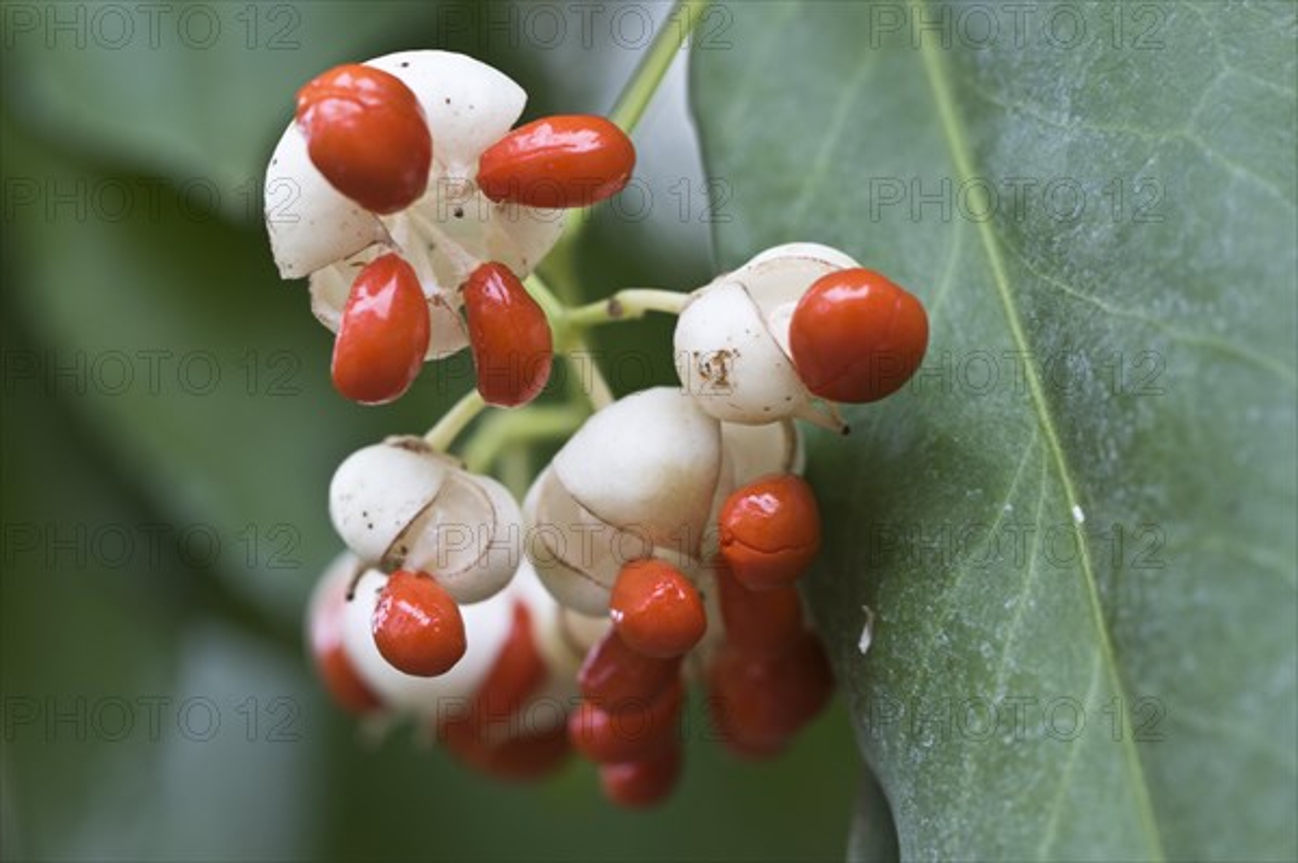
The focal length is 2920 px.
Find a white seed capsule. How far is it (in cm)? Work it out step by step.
Pixel: (427, 221)
Endpoints: (284, 277), (526, 98)
Span in pixels = √((526 − 284)² + (277 − 98)²) = 301 px
Actual span ≈ 1.1 cm
Depth = focal length × actual span / span in pixels = 2920 × 1.1 / 301 = 10.7 cm
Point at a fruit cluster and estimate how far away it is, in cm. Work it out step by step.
Pixel: (624, 481)
Endpoints: (390, 59), (740, 753)
Span in pixels = √((740 − 390)² + (753 − 59)²) = 777 px
Actual span ≈ 2.9 cm
Depth = focal length × actual span / span in pixels = 2920 × 2.9 / 777 = 10.9 cm
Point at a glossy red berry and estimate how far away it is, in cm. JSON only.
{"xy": [559, 163], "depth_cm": 10.4}
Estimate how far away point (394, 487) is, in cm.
10.9
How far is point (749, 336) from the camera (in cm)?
10.5
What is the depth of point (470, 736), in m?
0.138
